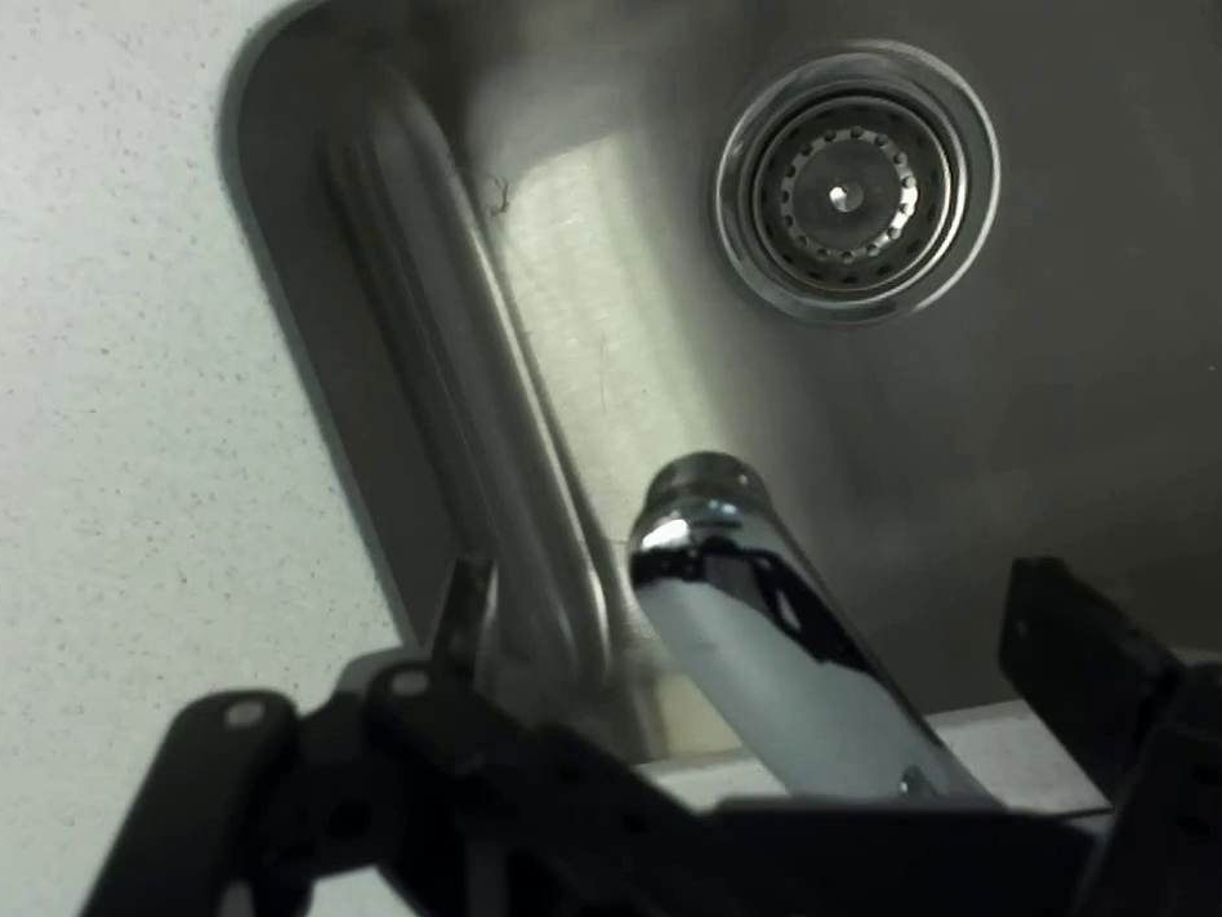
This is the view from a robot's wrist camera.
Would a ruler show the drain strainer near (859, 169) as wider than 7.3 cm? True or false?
true

